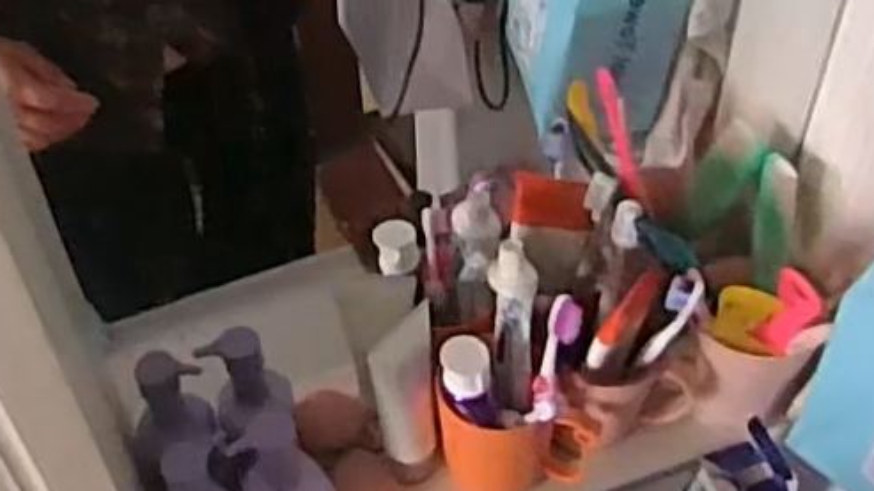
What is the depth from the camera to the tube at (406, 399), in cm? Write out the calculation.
Edges: (410, 311), (423, 476)
Actual span across the line of sight ~ 11.7 cm
Span in pixels = sqrt((423 - 410)**2 + (476 - 311)**2) = 166 px
Focal length ~ 1040 px
Depth = focal length * actual span / span in pixels = 1040 * 11.7 / 166 = 73.3 cm
